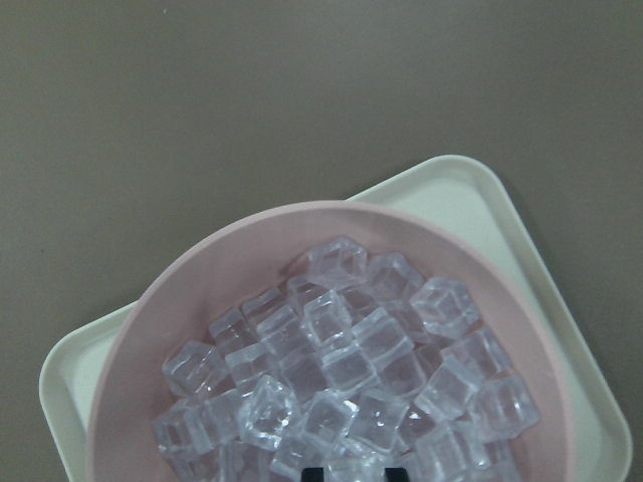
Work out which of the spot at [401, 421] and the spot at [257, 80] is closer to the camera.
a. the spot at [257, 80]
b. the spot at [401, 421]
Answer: b
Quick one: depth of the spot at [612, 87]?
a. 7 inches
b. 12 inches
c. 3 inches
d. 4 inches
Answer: b
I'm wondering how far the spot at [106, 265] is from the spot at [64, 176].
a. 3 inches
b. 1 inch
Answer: a
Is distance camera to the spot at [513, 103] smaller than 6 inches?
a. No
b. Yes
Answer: a
